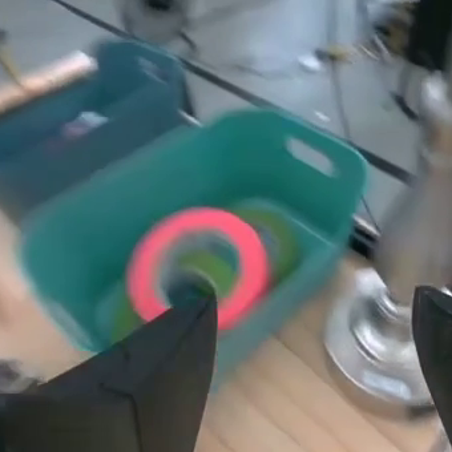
Q: i need the depth for the pink tape roll at [196, 261]
A: 39.9 cm
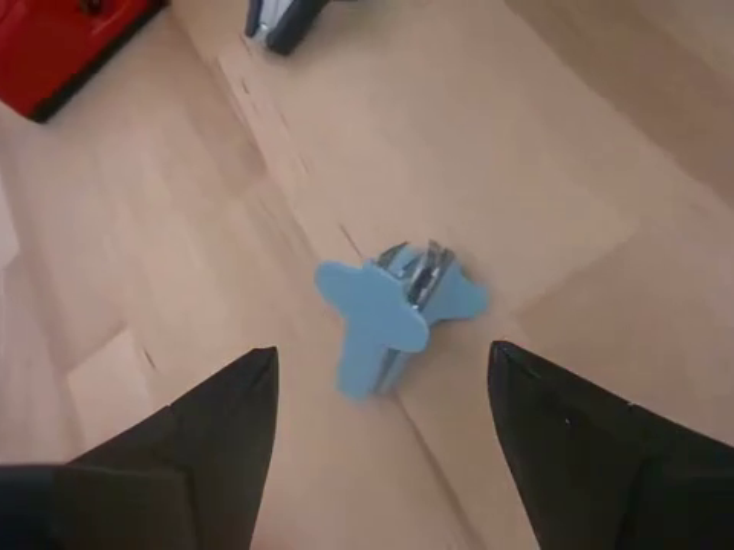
Q: i need the depth for the remover at [401, 312]
A: 13.2 cm
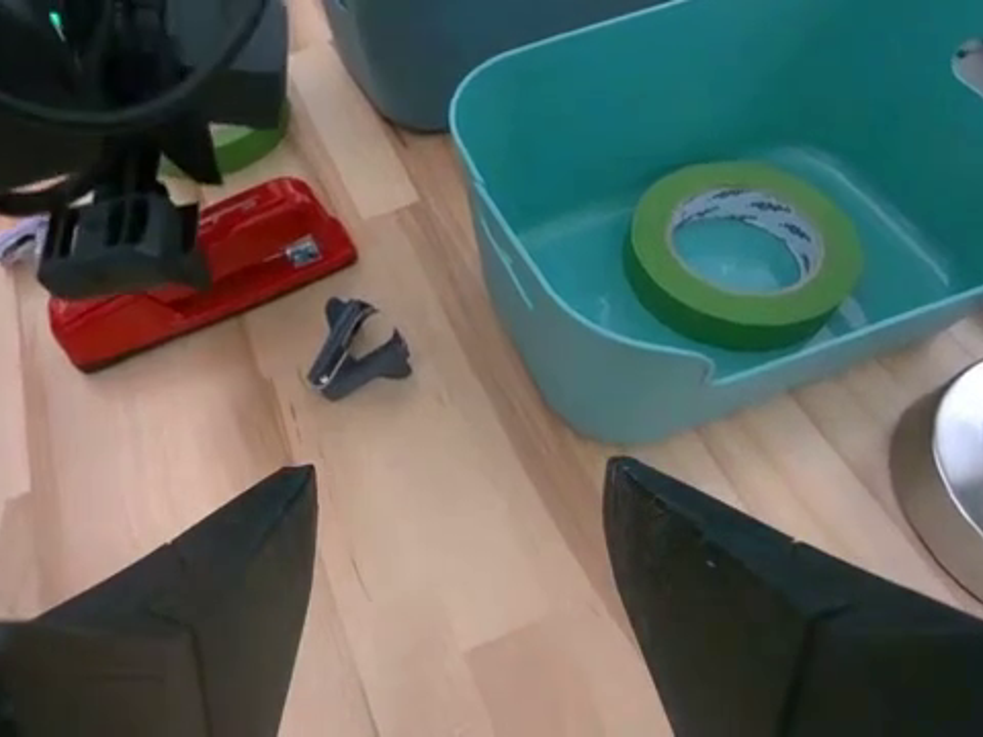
Q: i need the depth for the grey staple remover at [353, 349]
A: 38.5 cm
